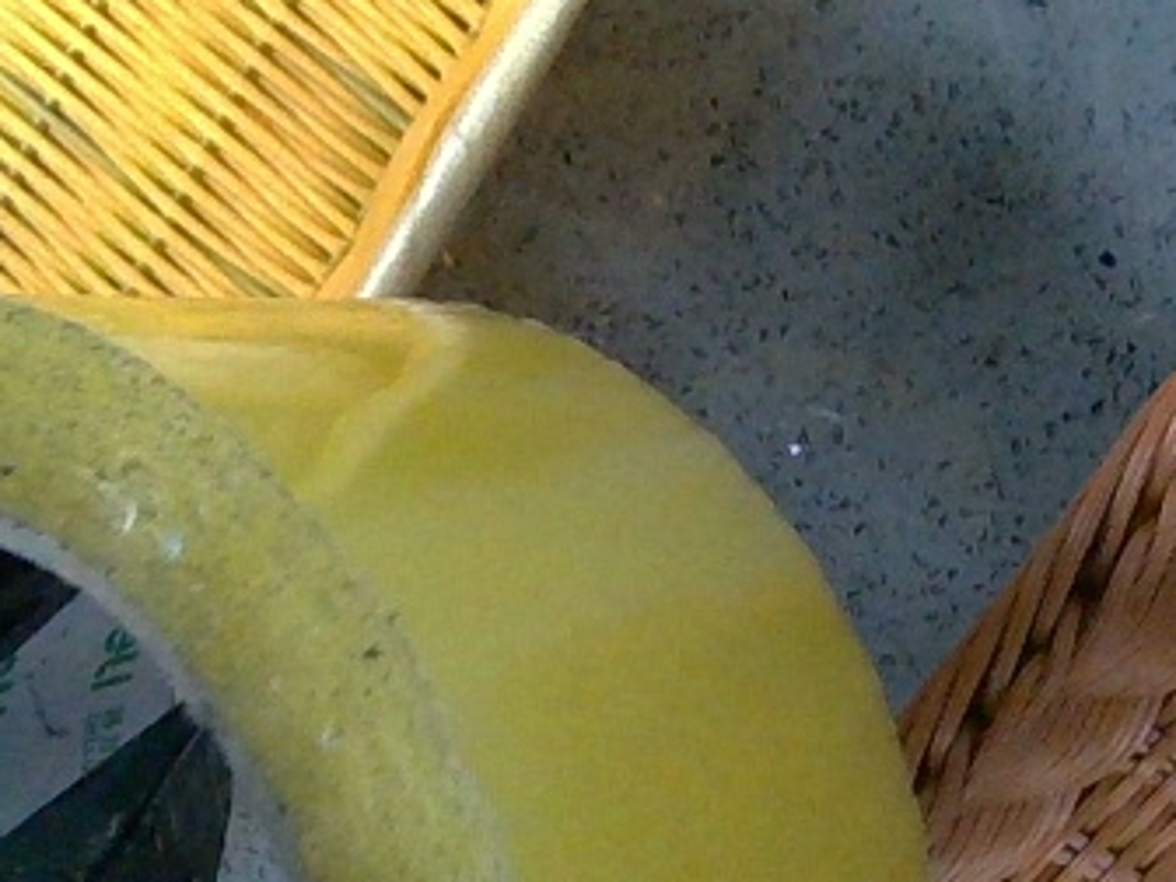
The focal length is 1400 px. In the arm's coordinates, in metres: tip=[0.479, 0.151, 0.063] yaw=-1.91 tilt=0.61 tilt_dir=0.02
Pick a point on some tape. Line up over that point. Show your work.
Tape: pixel (565, 652)
Going straight down, the gripper lands at: (775, 732)
Gap right in the image ≈ -0.011 m
Gap up in the image ≈ 0.008 m
Image right, in the arm's axes = (cos(yaw), sin(yaw)) = (cos(-1.91), sin(-1.91)) = (-0.333, -0.943)
Image up, in the arm's axes = (-sin(yaw), cos(yaw)) = (0.943, -0.333)
Move = gap right × image right + gap up × image up = -0.011 × (-0.333, -0.943) + 0.008 × (0.943, -0.333) = (0.011, 0.008) m
New position = tip + move = (0.479, 0.151) + (0.011, 0.008) = (0.490, 0.159) m
Length of the move = √(0.011² + 0.008²) = 0.014 m
Lined up before the move (within 0.02 m)? 0.014 < 0.02, so yes
